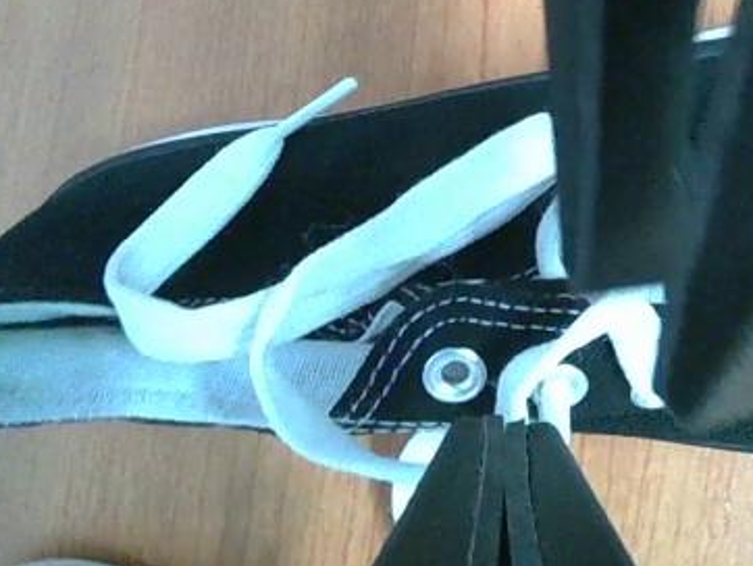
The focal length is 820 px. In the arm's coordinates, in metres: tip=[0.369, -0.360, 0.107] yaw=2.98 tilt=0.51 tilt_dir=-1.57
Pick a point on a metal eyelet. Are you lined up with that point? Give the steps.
Metal eyelet: at (454, 371)
Where the gripper would land: (505, 470)
Offset right in the image ≈ -0.011 m
Offset up in the image ≈ 0.006 m
Image right, in the arm's axes = (cos(yaw), sin(yaw)) = (cos(2.98), sin(2.98)) = (-0.987, 0.161)
Image up, in the arm's axes = (-sin(yaw), cos(yaw)) = (-0.161, -0.987)
Move = offset right × image right + offset up × image up = -0.011 × (-0.987, 0.161) + 0.006 × (-0.161, -0.987) = (0.010, -0.008) m
New position = tip + move = (0.369, -0.360) + (0.010, -0.008) = (0.379, -0.368) m
Distance to move = √(0.010² + (-0.008)²) = 0.013 m
Lined up (within 0.02 m)? 0.013 < 0.02, so yes
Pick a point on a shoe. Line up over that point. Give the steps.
Shoe: at (321, 281)
Where the gripper would land: (505, 470)
Offset right in the image ≈ -0.033 m
Offset up in the image ≈ 0.021 m
Image right, in the arm's axes = (cos(yaw), sin(yaw)) = (cos(2.98), sin(2.98)) = (-0.987, 0.161)
Image up, in the arm's axes = (-sin(yaw), cos(yaw)) = (-0.161, -0.987)
Move = offset right × image right + offset up × image up = -0.033 × (-0.987, 0.161) + 0.021 × (-0.161, -0.987) = (0.029, -0.026) m
New position = tip + move = (0.369, -0.360) + (0.029, -0.026) = (0.398, -0.386) m
Distance to move = √(0.029² + (-0.026)²) = 0.039 m
Lined up before the move (within 0.02 m)? 0.039 ≥ 0.02, so no
